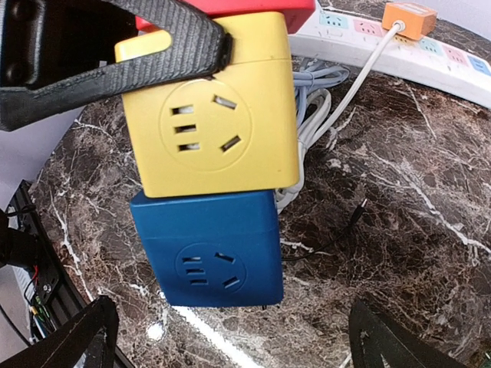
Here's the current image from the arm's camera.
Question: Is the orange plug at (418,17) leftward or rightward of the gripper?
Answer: right

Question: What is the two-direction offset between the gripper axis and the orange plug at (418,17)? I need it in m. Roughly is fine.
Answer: right 0.20, up 0.17

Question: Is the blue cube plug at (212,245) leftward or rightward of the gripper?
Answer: left

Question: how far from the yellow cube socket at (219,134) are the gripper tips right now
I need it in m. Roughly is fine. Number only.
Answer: 0.07

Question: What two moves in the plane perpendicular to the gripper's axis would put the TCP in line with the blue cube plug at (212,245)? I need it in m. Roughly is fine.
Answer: left 0.01, up 0.02

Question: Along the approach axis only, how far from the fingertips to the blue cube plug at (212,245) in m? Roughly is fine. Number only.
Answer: 0.02

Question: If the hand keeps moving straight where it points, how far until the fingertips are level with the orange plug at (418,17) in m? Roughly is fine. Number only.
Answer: 0.20

